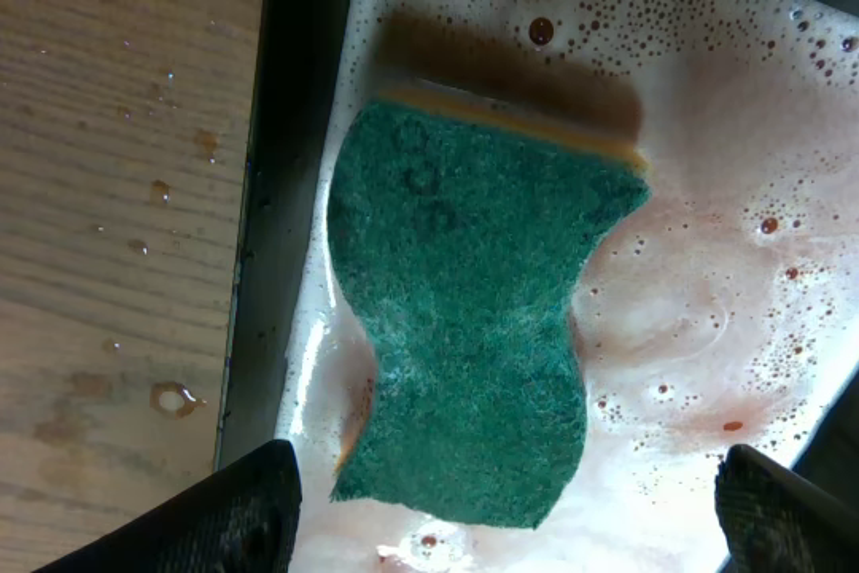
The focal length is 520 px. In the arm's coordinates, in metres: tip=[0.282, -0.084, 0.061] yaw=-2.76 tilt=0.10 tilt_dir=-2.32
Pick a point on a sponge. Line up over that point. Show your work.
Sponge: at (466, 319)
Where the gripper would land: (490, 348)
Offset right in the image ≈ -0.006 m
Offset up in the image ≈ 0.009 m
Image right, in the arm's axes = (cos(yaw), sin(yaw)) = (cos(-2.76), sin(-2.76)) = (-0.928, -0.372)
Image up, in the arm's axes = (-sin(yaw), cos(yaw)) = (0.372, -0.928)
Move = offset right · image right + offset up · image up = -0.006 · (-0.928, -0.372) + 0.009 · (0.372, -0.928) = (0.009, -0.006) m
New position = tip + move = (0.282, -0.084) + (0.009, -0.006) = (0.291, -0.090) m
Length of the move = √(0.009² + (-0.006)²) = 0.011 m
Lined up already (within 0.02 m)? 0.011 < 0.02, so yes
